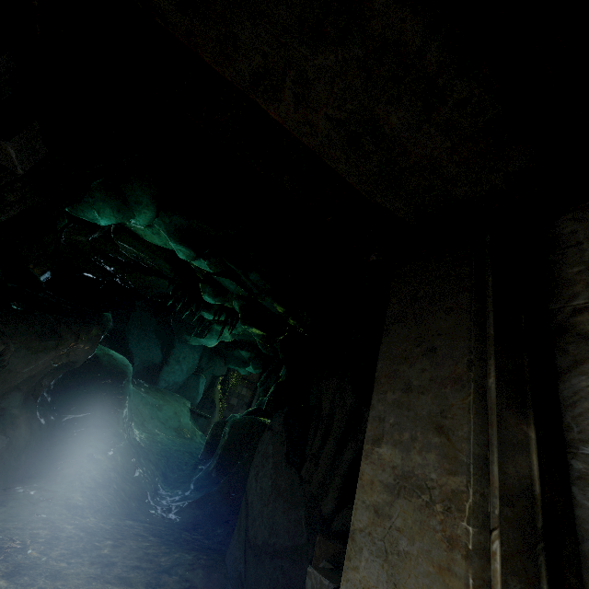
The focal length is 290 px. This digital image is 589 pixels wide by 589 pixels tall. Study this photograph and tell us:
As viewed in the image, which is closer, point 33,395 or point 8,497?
point 8,497

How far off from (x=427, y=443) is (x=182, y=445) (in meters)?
18.2

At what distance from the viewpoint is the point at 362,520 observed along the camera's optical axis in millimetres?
1153

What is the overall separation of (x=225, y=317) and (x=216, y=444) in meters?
7.28

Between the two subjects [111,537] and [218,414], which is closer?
[111,537]

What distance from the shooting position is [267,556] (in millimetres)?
3879

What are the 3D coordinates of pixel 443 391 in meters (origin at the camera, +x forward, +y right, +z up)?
(1.14, 0.58, -0.38)

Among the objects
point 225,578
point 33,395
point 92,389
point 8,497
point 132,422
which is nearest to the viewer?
point 225,578

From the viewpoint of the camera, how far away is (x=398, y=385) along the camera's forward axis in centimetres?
133

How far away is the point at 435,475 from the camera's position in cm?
101

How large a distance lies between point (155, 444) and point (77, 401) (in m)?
4.66

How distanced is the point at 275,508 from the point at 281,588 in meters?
0.85

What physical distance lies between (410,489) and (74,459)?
1010 centimetres

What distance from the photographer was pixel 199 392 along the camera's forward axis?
2611 cm

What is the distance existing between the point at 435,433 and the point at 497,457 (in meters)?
0.19

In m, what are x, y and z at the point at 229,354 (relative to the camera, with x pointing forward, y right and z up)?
(28.00, -6.17, -5.73)

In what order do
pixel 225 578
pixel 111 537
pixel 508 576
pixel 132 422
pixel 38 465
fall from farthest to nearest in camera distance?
pixel 132 422, pixel 38 465, pixel 111 537, pixel 225 578, pixel 508 576

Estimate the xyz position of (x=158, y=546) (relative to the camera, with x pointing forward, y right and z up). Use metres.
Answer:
(5.20, -2.40, -4.45)

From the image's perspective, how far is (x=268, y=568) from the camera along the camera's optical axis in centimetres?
376

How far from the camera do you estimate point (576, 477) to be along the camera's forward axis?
0.83m

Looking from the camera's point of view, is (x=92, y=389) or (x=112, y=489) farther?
(x=92, y=389)

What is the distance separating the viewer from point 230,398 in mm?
35156

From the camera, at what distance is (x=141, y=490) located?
8.54 meters
